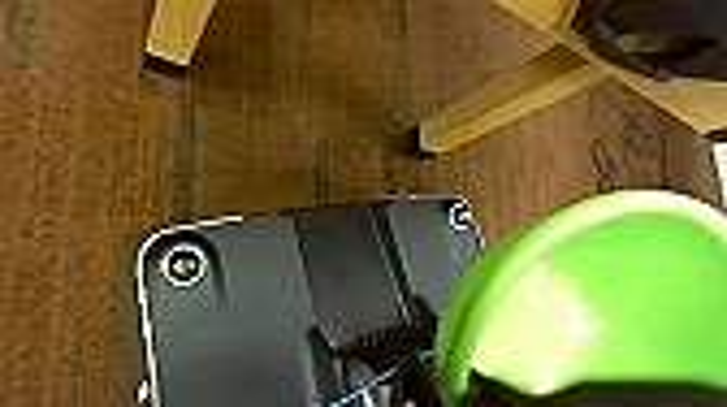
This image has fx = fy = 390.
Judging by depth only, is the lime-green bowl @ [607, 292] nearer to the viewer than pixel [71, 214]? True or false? True.
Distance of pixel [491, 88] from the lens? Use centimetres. 91 centimetres.
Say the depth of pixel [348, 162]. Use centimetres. Estimated at 106 centimetres.
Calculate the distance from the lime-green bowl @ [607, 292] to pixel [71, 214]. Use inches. Somewhere around 33 inches.
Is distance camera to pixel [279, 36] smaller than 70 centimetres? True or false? False.
